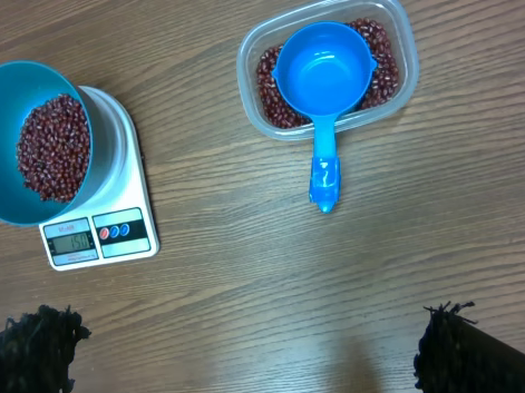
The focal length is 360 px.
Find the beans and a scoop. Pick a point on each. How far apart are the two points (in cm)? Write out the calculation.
Beans: pixel (54, 145), depth: about 40.7 cm
Scoop: pixel (323, 78), depth: about 37.1 cm
Difference across the image: about 30.4 cm
Depth difference = 40.7 - 37.1 = 3.6 cm
Total distance = sqrt(difference across the image^2 + depth difference^2) = sqrt(30.4^2 + 3.6^2) = 30.6 cm
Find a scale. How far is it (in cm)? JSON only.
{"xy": [126, 145], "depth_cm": 42.4}
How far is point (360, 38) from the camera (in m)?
0.317
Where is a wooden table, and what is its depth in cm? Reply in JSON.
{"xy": [265, 312], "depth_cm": 42.5}
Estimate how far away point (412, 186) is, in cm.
38.5
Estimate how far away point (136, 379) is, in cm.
46.6
